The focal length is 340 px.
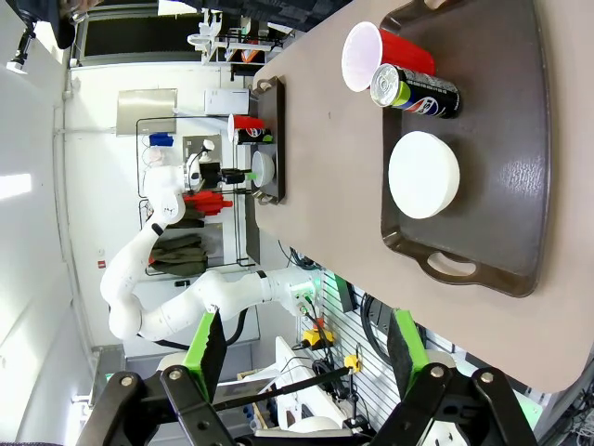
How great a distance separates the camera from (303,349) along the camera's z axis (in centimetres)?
127.1

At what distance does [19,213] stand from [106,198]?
1520 millimetres

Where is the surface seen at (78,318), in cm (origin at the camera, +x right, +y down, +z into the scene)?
(-305.2, 120.5, 379.5)

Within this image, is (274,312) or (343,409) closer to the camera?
(343,409)

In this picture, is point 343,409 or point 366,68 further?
point 343,409

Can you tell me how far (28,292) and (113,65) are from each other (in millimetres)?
3075

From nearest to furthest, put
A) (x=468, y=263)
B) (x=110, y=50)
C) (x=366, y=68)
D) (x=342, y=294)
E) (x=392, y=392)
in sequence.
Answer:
(x=468, y=263), (x=366, y=68), (x=392, y=392), (x=342, y=294), (x=110, y=50)

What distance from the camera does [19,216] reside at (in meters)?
2.513

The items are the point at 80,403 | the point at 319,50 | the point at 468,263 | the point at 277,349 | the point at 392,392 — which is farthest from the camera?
the point at 80,403

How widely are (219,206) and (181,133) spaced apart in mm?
1129

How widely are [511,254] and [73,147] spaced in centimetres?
483.0

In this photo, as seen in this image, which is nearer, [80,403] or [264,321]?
[80,403]

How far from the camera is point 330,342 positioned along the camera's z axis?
3.602 feet

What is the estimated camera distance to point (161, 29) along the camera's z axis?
3.867 meters

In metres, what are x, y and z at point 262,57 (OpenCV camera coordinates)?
(-0.457, -2.002, 3.542)

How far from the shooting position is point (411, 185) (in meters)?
0.423

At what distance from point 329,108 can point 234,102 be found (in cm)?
389.6

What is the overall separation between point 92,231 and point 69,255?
18.62 inches

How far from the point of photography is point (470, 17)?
340 mm

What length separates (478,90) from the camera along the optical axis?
1.175ft

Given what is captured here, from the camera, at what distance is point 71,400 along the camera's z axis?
116.91 inches

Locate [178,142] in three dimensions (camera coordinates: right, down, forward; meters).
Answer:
(-1.647, -1.170, 4.211)

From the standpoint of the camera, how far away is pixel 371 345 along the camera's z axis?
873mm
